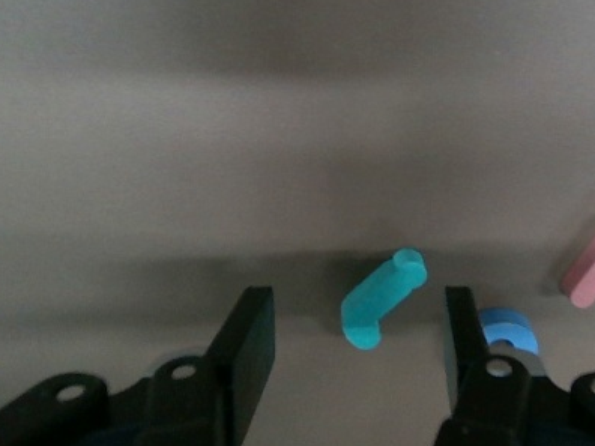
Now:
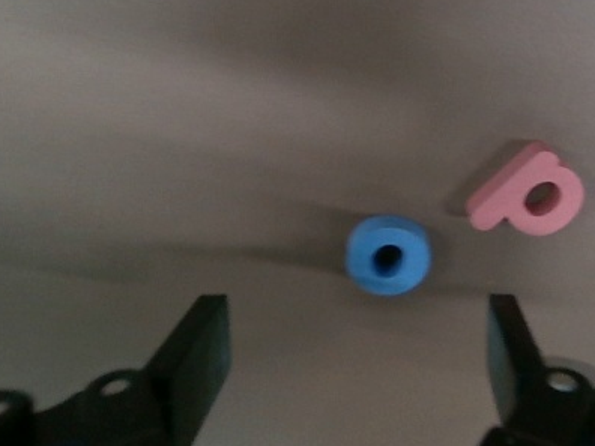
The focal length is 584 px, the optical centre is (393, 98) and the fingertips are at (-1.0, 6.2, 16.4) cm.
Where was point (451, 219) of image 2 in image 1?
[551, 301]
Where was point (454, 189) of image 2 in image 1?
[549, 271]
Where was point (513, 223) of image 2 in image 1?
out of view
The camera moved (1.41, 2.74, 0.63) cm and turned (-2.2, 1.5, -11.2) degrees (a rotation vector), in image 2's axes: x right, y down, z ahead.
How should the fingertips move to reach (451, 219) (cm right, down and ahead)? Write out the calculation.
Same point in image 1: (551, 301)
Lens distortion: small
Corrected for the turn = (551, 301) rotated by (2.2, -1.5, 11.2) degrees = (493, 300)
Parallax in y = 300 − 219 = 81 px
Pixels from centre = 300 − 98 = 202 px
Depth = (focal length × move down − pixels from centre × move ahead) ÷ parallax = (584 × 2.74 − 202 × 0.63) ÷ 81 = (1600.16 − 127.26) ÷ 81 = 1472.9 ÷ 81 = 18.2 cm
Right of the camera = (x − centre x) × depth ÷ focal length = (451 − 393) × 18.2 ÷ 584 = 1.8 cm
Down from the camera = (y − centre y) × depth ÷ focal length = (219 − 98) × 18.2 ÷ 584 = 3.8 cm
From the fingertips = (right, down, depth) − fingertips = (1.8, 3.8, 18.2) − (-1.0, 6.2, 16.4) = (2.8, -2.4, 1.8) cm
Between the fingers? no
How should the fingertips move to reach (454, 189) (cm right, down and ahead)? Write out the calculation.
Same point in image 1: (549, 271)
Lens distortion: small
Corrected for the turn = (549, 271) rotated by (2.2, -1.5, 11.2) degrees = (497, 271)
Parallax in y = 271 − 189 = 82 px
Pixels from centre = 271 − 98 = 173 px
Depth = (focal length × move down − pixels from centre × move ahead) ÷ parallax = (584 × 2.74 − 173 × 0.63) ÷ 82 = (1600.16 − 108.99) ÷ 82 = 1491.17 ÷ 82 = 18.2 cm
Right of the camera = (x − centre x) × depth ÷ focal length = (454 − 393) × 18.2 ÷ 584 = 1.9 cm
Down from the camera = (y − centre y) × depth ÷ focal length = (189 − 98) × 18.2 ÷ 584 = 2.8 cm
From the fingertips = (right, down, depth) − fingertips = (1.9, 2.8, 18.2) − (-1.0, 6.2, 16.4) = (2.9, -3.4, 1.8) cm
Between the fingers? no
